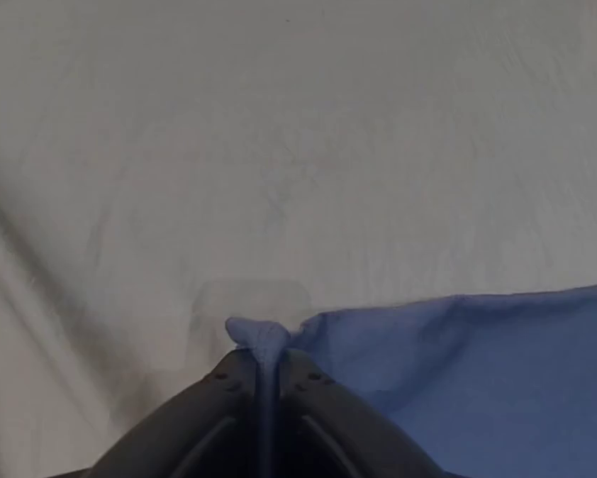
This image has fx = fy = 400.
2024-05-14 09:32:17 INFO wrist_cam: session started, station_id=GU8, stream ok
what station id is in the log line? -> GU8
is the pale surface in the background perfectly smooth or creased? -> It's creased, most clearly on the left side.
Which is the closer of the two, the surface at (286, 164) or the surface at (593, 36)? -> surface at (286, 164)
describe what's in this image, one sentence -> A dark two-fingered gripper is pinching a piece of blue fabric over a wrinkled greyish-white cloth-like surface.
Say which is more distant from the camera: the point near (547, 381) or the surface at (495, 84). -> surface at (495, 84)
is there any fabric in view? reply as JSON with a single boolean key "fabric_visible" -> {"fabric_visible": true}
